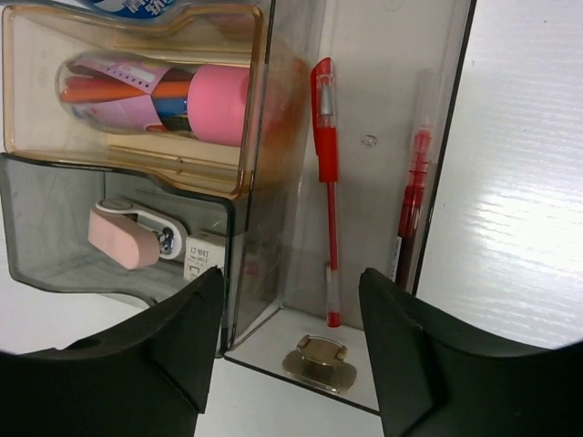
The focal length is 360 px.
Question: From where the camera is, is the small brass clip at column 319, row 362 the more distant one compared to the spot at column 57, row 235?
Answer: no

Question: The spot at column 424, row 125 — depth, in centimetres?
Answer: It's 18.5 cm away.

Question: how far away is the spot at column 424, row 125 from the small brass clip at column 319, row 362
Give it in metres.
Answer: Best guess: 0.133 m.

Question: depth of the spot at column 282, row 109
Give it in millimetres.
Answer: 175 mm or so.

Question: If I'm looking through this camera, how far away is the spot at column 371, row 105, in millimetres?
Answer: Approximately 193 mm.

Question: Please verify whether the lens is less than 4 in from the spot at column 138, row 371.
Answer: yes

